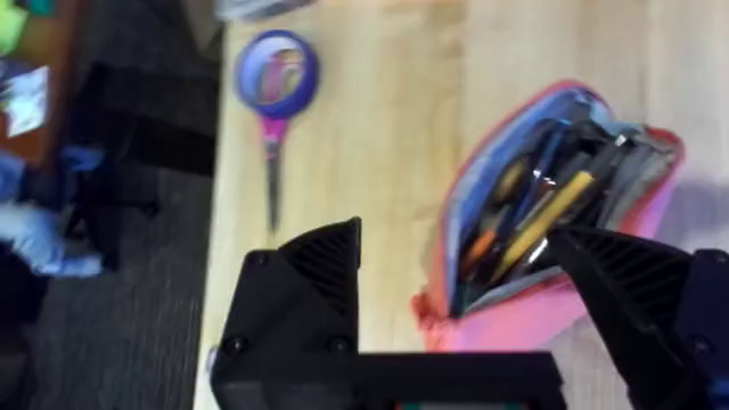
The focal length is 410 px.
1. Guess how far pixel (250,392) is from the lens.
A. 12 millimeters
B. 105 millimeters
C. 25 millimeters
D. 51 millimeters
B. 105 millimeters
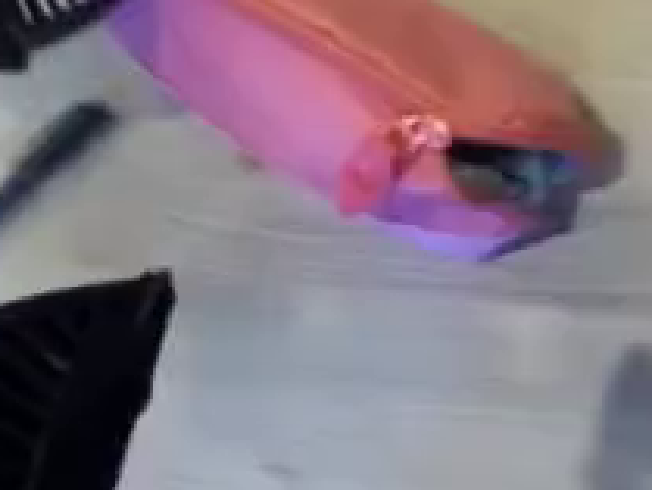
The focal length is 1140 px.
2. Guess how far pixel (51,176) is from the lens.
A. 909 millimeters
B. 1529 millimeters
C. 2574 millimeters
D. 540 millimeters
D. 540 millimeters
